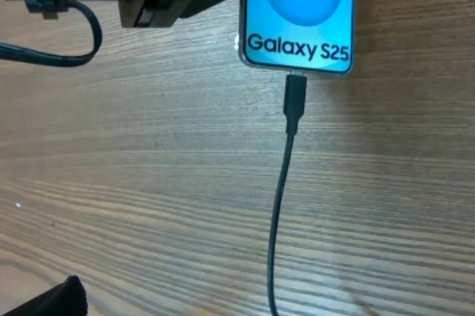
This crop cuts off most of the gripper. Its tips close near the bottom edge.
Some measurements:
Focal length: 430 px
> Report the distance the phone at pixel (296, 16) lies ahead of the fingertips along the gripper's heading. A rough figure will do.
0.18 m.
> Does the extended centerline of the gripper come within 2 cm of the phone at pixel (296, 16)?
Nope.
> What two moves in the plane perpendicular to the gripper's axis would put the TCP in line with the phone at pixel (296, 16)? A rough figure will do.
0.01 m right / 0.04 m up.
